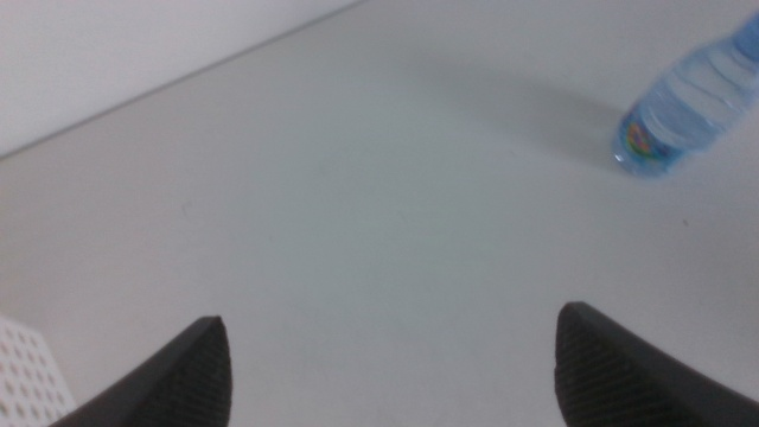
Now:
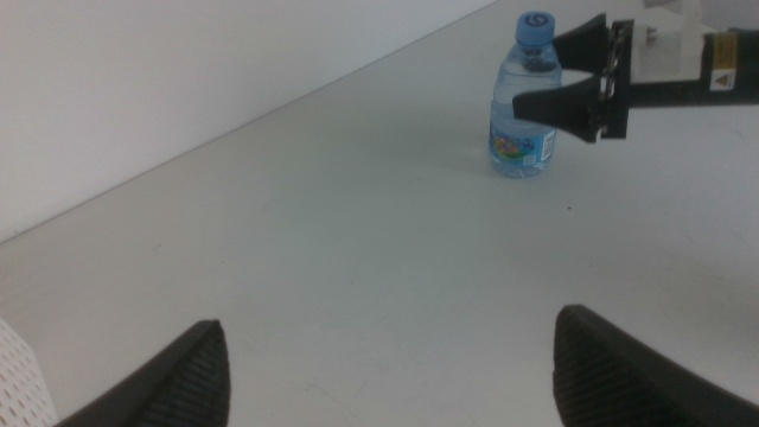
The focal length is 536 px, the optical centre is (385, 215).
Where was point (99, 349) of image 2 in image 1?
[128, 338]
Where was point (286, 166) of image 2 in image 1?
[352, 107]
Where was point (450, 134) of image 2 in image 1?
[558, 95]
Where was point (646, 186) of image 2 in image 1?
out of view
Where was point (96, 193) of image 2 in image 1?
[103, 106]
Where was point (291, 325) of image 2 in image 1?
[362, 340]
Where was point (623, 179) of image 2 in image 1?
[753, 199]
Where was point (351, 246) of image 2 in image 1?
[434, 240]
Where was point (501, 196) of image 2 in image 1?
[614, 199]
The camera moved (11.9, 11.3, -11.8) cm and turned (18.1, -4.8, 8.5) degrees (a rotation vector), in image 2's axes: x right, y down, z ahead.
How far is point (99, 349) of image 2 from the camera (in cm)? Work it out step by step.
Same point in image 1: (128, 338)
Lens distortion: small
Without the rotation = (128, 338) rotated by (-18.1, 4.8, -8.5) degrees = (185, 568)
Parallax in y = 568 - 349 = 219 px
Pixels from centre = 568 - 215 = 353 px
Depth = (focal length · move down - pixels from centre · move ahead) / parallax = (536 · 11.3 - 353 · (-11.8)) / 219 = (6056.8 - (-4165.4)) / 219 = 10222.2 / 219 = 46.7 cm
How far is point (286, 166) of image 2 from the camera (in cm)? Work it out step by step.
Same point in image 1: (352, 107)
Lens distortion: small
Without the rotation = (352, 107) rotated by (-18.1, 4.8, -8.5) degrees = (394, 280)
Parallax in y = 280 - 166 = 114 px
Pixels from centre = 280 - 215 = 65 px
Depth = (focal length · move down - pixels from centre · move ahead) / parallax = (536 · 11.3 - 65 · (-11.8)) / 114 = (6056.8 - (-767)) / 114 = 6823.8 / 114 = 59.9 cm
